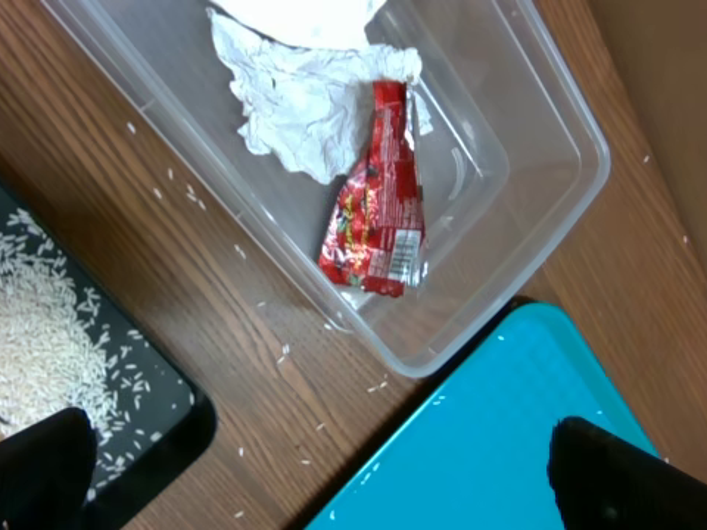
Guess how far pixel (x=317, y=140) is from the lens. ~30.6 cm.
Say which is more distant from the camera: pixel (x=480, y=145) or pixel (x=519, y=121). Pixel (x=480, y=145).
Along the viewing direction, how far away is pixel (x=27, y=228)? ~25.4 cm.
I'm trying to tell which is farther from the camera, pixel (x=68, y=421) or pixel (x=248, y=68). Pixel (x=248, y=68).
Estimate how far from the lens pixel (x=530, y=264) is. ~26.8 cm.
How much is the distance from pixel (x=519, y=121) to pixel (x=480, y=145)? ~5.2 cm.
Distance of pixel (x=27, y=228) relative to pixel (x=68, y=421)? ~22.0 cm.
